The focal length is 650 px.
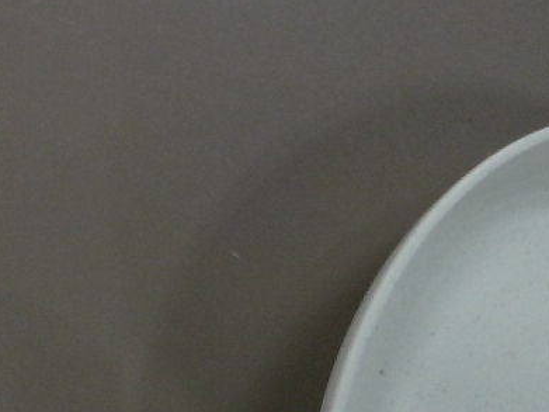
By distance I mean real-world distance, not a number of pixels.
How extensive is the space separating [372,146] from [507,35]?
2.30 inches

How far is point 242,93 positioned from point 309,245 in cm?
4.4

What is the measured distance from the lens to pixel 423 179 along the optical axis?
0.187 metres

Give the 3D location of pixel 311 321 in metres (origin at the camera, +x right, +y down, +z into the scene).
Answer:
(0.010, 0.031, 0.174)

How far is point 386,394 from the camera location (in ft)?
0.556

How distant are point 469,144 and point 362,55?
0.042 metres

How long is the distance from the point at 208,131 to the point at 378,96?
5.0cm

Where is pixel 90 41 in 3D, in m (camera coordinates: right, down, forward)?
(-0.044, -0.039, 0.154)

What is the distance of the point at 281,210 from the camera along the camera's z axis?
0.171 metres

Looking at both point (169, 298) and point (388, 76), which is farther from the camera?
point (388, 76)

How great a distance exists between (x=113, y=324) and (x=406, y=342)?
0.075 metres

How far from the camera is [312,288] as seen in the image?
174 millimetres

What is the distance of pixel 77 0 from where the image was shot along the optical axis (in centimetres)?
15.3

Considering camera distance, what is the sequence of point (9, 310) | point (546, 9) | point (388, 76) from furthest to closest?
point (546, 9) → point (388, 76) → point (9, 310)

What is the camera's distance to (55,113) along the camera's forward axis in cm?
15.1

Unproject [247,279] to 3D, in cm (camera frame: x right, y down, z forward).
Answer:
(-0.7, 1.9, 16.8)

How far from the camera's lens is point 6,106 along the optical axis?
0.484 feet

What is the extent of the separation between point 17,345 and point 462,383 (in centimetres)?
11.5

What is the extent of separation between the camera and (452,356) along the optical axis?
0.584ft

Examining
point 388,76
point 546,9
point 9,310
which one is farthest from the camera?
point 546,9

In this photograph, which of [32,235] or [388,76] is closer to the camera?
[32,235]

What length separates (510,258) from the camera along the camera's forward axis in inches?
7.31

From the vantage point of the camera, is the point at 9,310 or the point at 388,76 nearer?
the point at 9,310
